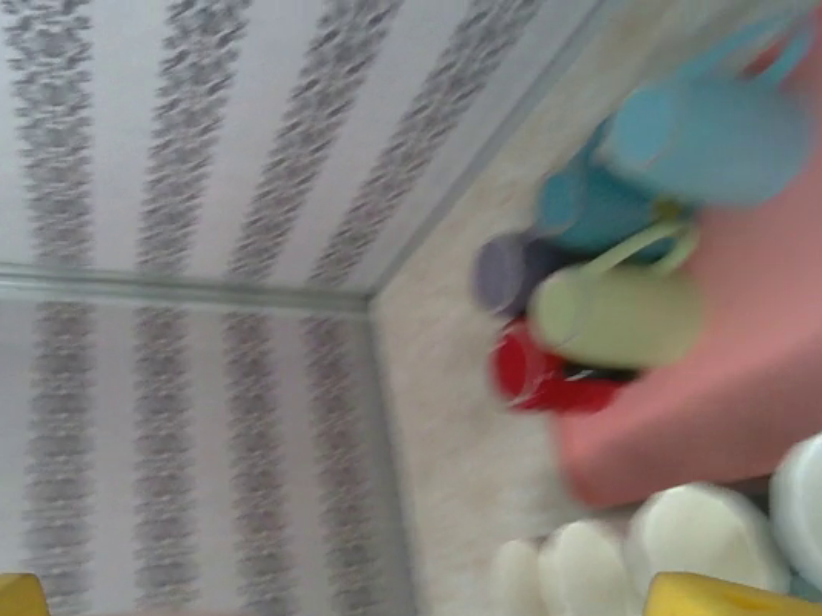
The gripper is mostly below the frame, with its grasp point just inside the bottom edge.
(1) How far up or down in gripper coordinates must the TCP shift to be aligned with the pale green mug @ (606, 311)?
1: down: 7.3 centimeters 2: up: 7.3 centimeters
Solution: 1
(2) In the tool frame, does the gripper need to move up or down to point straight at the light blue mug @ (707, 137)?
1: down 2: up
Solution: 2
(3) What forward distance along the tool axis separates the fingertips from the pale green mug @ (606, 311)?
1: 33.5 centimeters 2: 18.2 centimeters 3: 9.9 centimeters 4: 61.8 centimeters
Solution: 1
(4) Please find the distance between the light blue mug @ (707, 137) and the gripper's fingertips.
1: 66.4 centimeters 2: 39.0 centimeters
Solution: 2
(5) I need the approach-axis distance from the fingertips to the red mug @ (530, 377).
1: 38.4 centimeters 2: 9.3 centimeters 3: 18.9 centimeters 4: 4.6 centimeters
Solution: 1
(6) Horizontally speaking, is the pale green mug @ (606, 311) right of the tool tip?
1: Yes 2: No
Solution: 1
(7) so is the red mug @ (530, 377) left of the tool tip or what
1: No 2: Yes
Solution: 1
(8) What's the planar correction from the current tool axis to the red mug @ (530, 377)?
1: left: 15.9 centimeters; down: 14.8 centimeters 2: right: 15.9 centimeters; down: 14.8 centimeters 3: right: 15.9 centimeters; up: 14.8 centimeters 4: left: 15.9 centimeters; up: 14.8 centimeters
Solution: 2
